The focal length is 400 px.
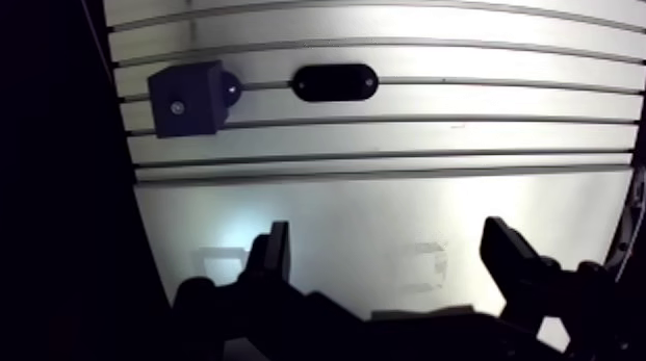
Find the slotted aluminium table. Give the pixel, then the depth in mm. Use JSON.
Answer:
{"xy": [483, 97], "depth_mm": 491}

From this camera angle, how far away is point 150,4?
43.8 cm

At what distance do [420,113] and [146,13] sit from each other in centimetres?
37.9

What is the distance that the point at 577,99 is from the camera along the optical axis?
48.6 cm

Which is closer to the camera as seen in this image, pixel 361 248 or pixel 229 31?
pixel 229 31

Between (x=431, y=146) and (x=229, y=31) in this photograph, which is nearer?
(x=229, y=31)

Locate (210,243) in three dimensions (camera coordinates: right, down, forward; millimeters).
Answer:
(-168, 95, 577)

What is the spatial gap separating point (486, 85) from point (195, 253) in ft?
1.592

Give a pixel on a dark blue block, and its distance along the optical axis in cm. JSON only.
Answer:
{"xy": [187, 97], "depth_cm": 42.3}

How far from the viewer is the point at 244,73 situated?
0.481m

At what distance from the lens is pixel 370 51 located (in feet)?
1.538

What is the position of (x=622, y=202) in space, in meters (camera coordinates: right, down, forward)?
(0.514, 0.036, 0.542)

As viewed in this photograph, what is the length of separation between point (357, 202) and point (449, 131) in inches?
6.26

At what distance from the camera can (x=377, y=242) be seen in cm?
57.5

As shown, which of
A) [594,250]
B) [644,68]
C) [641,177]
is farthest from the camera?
[594,250]

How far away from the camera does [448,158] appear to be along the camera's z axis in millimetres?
530

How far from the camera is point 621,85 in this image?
47.2 cm

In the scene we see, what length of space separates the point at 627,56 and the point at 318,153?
0.502m

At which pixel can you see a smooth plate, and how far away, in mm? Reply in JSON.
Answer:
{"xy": [398, 212], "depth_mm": 553}

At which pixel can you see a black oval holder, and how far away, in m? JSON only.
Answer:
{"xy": [336, 81], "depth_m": 0.472}

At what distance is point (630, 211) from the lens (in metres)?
0.550
